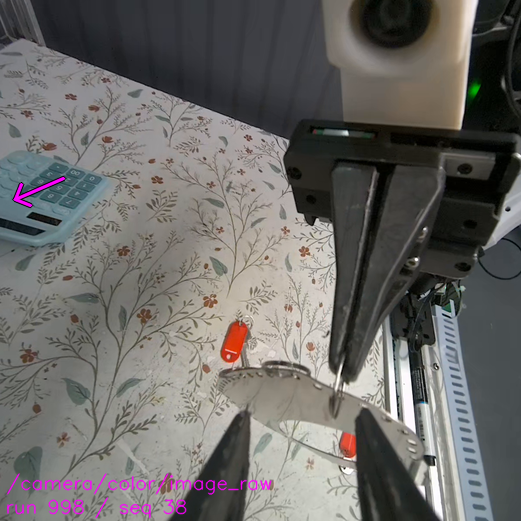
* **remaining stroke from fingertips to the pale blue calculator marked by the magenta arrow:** 283 millimeters
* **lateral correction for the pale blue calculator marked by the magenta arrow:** left
